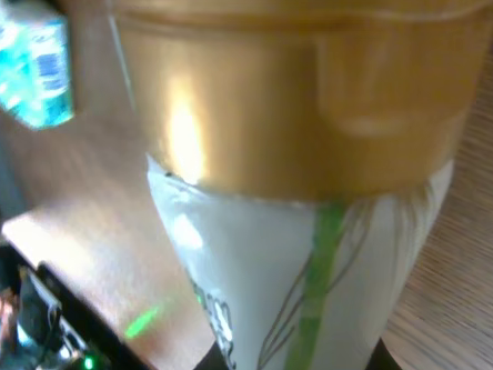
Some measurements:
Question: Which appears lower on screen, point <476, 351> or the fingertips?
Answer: Point <476, 351>.

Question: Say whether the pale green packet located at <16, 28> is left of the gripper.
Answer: Yes.

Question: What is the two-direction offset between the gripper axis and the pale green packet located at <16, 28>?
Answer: Left by 5.6 in, then up by 2.5 in.

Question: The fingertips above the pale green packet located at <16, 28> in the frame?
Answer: No.

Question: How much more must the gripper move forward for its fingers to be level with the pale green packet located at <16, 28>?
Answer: About 4.8 in.

